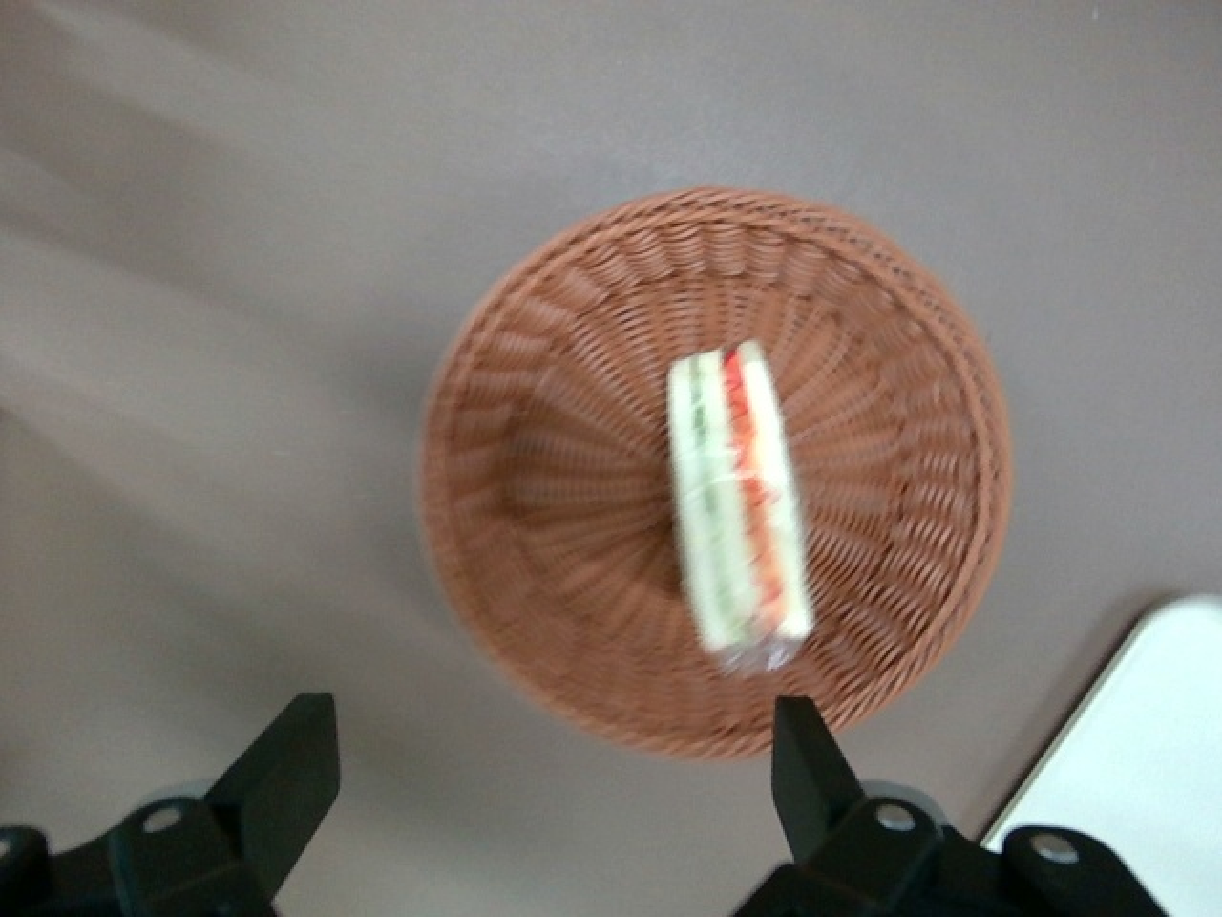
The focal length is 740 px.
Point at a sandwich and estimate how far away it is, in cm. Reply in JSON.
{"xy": [736, 503], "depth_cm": 32.5}
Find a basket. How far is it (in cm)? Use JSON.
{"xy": [516, 480], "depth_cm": 41.5}
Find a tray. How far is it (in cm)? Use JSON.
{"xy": [1146, 767], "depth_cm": 44.4}
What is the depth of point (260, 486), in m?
0.437
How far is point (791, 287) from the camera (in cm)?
38.2
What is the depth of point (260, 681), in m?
0.466
